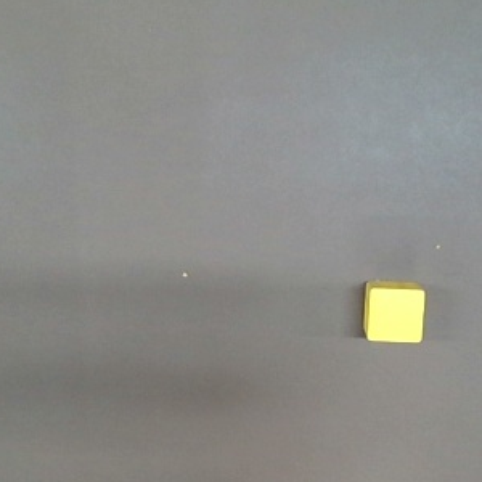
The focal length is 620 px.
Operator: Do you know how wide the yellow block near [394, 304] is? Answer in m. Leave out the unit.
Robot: 0.052
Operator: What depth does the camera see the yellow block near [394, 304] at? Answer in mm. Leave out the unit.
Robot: 566
